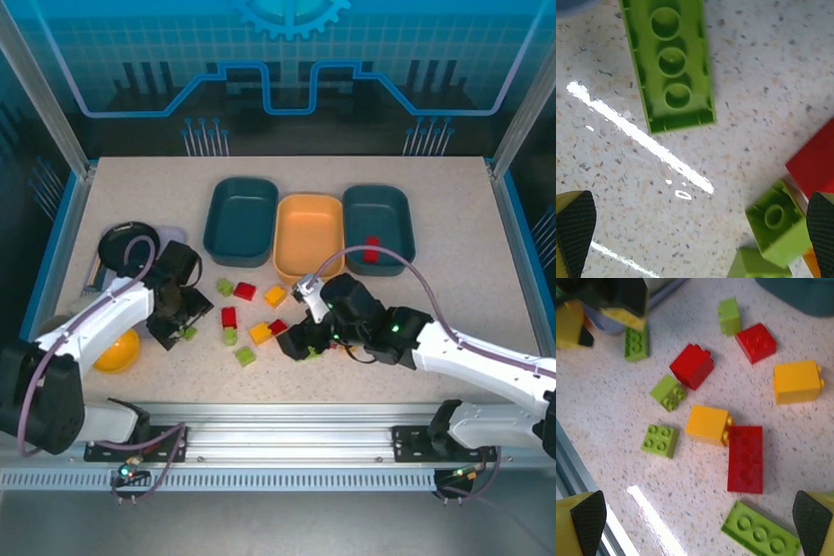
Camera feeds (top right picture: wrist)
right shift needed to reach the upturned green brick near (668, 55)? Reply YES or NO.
NO

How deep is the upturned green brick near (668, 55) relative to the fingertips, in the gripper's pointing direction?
5 centimeters

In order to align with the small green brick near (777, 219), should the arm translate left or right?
right

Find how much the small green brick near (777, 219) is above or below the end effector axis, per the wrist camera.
down: 6 centimeters

